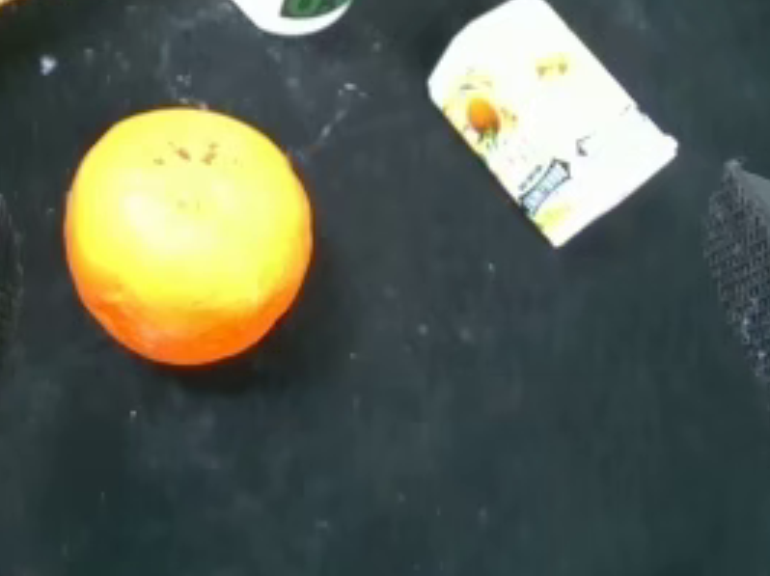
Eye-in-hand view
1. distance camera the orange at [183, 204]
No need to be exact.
25 cm
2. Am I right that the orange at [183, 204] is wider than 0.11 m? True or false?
false
